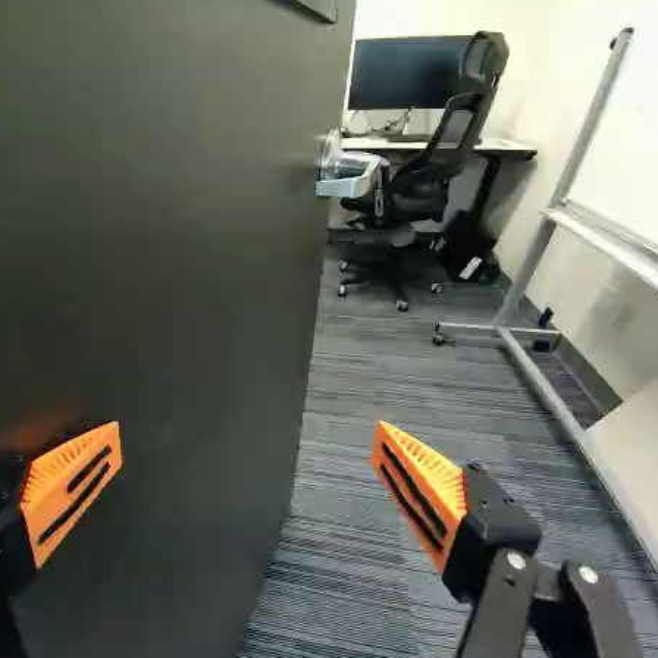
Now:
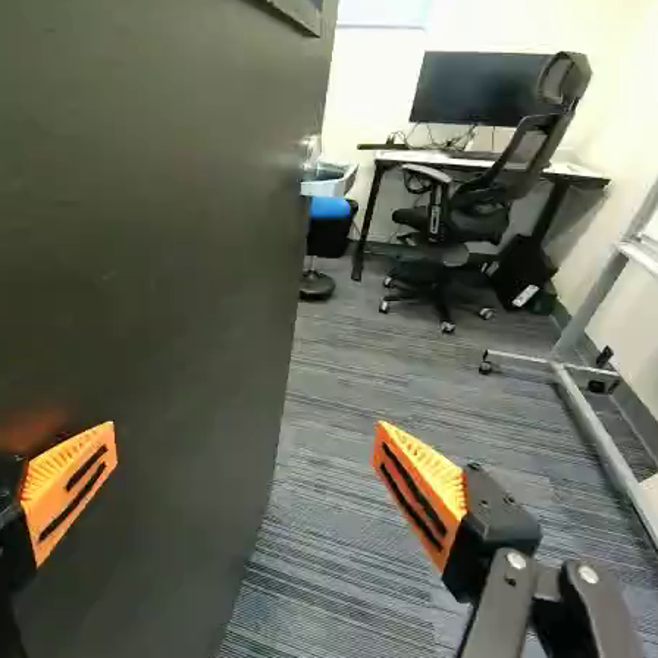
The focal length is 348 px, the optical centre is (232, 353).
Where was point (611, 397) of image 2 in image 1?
[555, 354]
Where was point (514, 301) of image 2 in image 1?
[461, 274]
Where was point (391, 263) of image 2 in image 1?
[345, 248]
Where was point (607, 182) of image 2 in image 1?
[534, 154]
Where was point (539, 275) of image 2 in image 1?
[482, 247]
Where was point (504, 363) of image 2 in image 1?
[455, 333]
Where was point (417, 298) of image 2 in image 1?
[372, 280]
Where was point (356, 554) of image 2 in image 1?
[330, 529]
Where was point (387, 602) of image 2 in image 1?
[362, 571]
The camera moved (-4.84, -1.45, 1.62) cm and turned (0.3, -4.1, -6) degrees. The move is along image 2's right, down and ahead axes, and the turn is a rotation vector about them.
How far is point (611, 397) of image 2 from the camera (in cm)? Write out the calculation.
Same point in image 1: (555, 354)
Lens distortion: too large to triangulate
Depth by eye ~ 154.8 cm
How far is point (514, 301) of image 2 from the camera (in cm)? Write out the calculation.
Same point in image 1: (461, 274)
Lens distortion: small
Corrected for the turn = (461, 274) rotated by (-0.3, 4.1, 6) degrees = (506, 299)
Disparity in x = 506 - 514 = -8 px, too small to triangulate
Depth by eye ~ 214.2 cm
